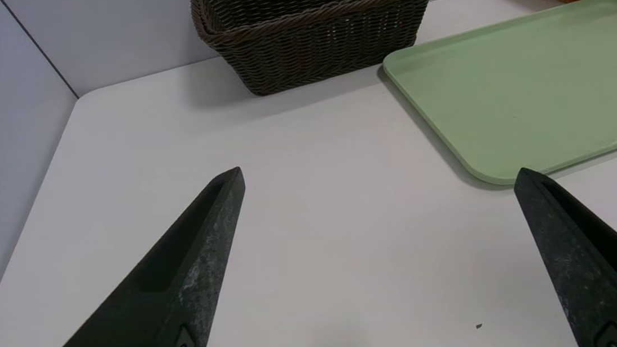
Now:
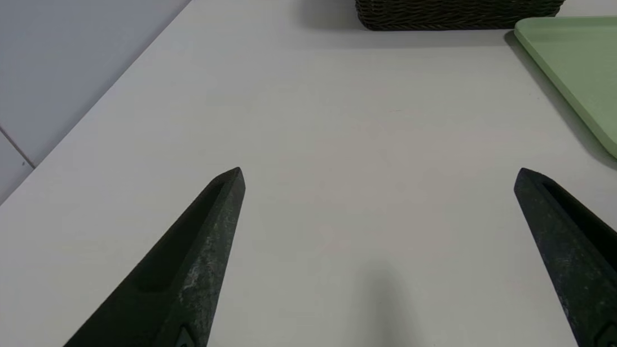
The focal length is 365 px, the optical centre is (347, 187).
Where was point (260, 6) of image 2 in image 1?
[149, 92]
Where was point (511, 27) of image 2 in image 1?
[381, 63]
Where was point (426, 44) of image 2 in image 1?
[311, 99]
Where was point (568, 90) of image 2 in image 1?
[433, 123]
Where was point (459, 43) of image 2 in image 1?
[340, 90]
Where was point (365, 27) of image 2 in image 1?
[254, 95]
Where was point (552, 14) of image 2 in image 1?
[411, 43]
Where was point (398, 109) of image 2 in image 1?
[300, 178]
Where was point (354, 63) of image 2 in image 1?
[252, 137]
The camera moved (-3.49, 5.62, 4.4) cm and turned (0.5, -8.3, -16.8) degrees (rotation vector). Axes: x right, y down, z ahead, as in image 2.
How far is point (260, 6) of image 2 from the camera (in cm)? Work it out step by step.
In image 1: (149, 92)
Lens distortion: small
Without the rotation = (149, 92) rotated by (-0.5, 8.3, 16.8) degrees = (245, 58)
Disparity in y = 58 - 6 = 52 px
Pixels from centre = 58 - 187 = -129 px
Depth = (focal length × move down - pixels from centre × move ahead) / disparity = (365 × 5.62 - (-129) × 4.4) / 52 = (2051.3 - (-567.6)) / 52 = 2618.9 / 52 = 50.4 cm
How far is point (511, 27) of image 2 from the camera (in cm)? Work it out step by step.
In image 1: (381, 63)
Lens distortion: small
Without the rotation = (381, 63) rotated by (-0.5, 8.3, 16.8) degrees = (470, 86)
Disparity in y = 86 - 27 = 59 px
Pixels from centre = 86 - 187 = -101 px
Depth = (focal length × move down - pixels from centre × move ahead) / disparity = (365 × 5.62 - (-101) × 4.4) / 59 = (2051.3 - (-444.4)) / 59 = 2495.7 / 59 = 42.3 cm
